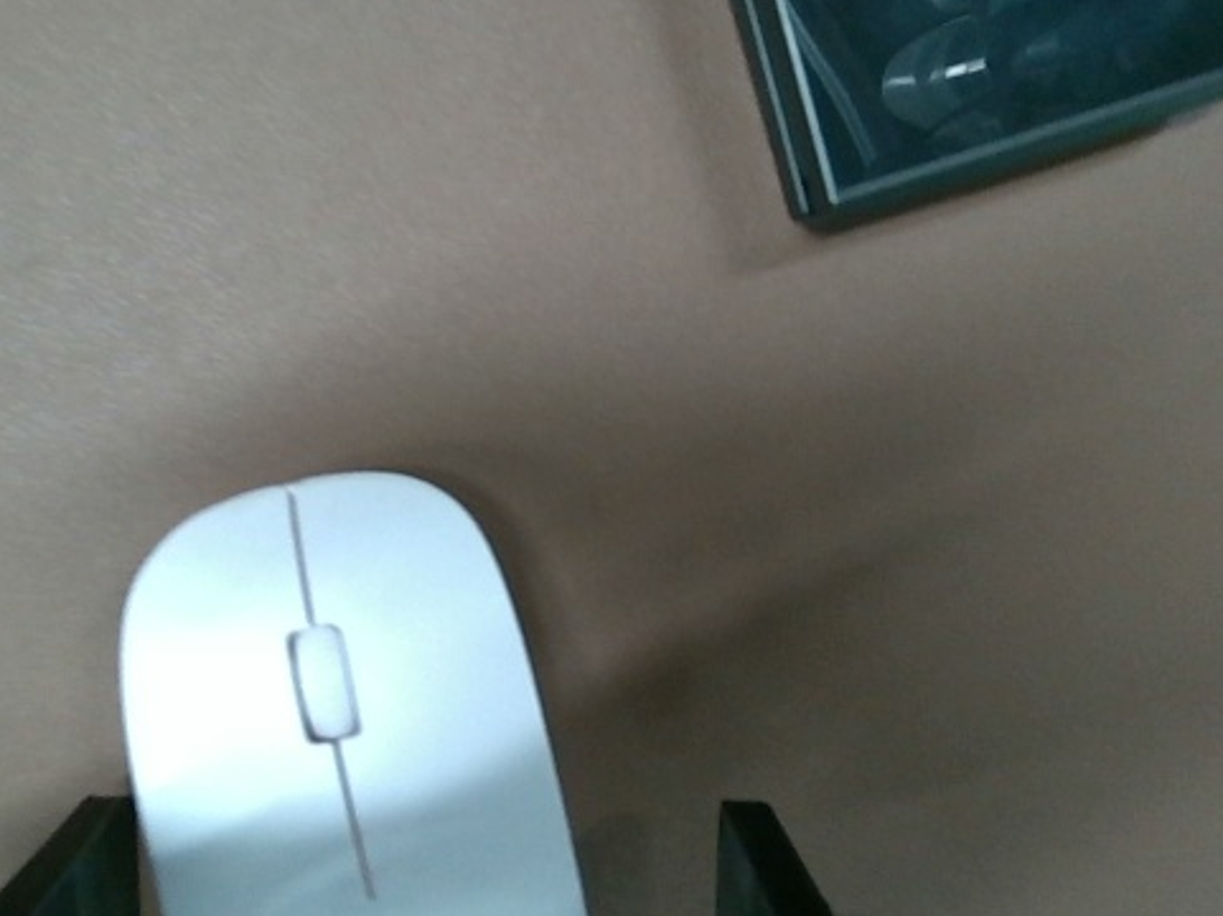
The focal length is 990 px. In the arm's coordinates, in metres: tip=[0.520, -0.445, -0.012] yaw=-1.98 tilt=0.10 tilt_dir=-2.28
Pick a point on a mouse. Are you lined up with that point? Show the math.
Mouse: at (344, 769)
Where the gripper would land: (429, 824)
Error right in the picture ≈ -0.011 m
Error up in the picture ≈ 0.023 m
Picture right, in the arm's axes = (cos(yaw), sin(yaw)) = (cos(-1.98), sin(-1.98)) = (-0.398, -0.917)
Picture up, in the arm's axes = (-sin(yaw), cos(yaw)) = (0.917, -0.398)
Move = error right × picture right + error up × picture up = -0.011 × (-0.398, -0.917) + 0.023 × (0.917, -0.398) = (0.025, 0.001) m
Goal = tip + move = (0.520, -0.445) + (0.025, 0.001) = (0.545, -0.444) m
Distance to move = √(0.025² + 0.001²) = 0.025 m
Lined up (within 0.02 m)? 0.025 ≥ 0.02, so no
